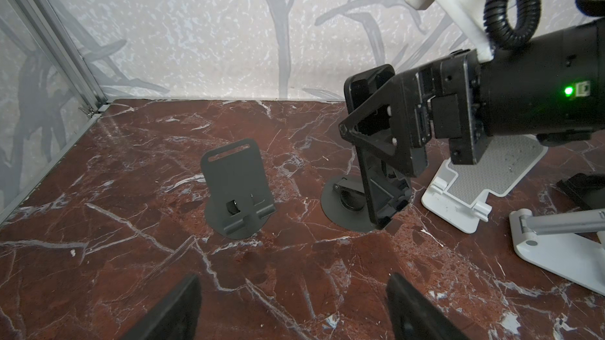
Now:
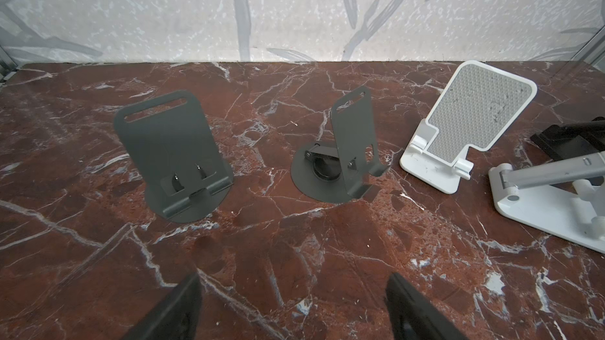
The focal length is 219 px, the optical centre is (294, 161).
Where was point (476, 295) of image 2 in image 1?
[491, 331]
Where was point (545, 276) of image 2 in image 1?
[564, 322]
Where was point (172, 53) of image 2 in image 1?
[223, 91]
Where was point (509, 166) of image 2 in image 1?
[528, 211]
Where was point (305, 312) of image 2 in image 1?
[333, 325]
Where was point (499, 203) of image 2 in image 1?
[518, 246]
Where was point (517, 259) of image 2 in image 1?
[535, 303]
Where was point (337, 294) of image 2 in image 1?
[361, 314]
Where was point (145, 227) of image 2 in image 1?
[205, 240]
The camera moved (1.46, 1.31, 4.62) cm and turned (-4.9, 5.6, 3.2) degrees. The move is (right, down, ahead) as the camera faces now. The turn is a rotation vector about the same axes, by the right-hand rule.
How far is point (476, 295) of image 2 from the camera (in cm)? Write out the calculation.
Match in image 1: (491, 331)
Lens distortion: small, but non-square pixels can throw off triangulation
Depth ~ 18.7 cm
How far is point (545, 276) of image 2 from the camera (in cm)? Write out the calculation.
Match in image 1: (564, 322)
Lens distortion: small, but non-square pixels can throw off triangulation
Depth ~ 20.2 cm
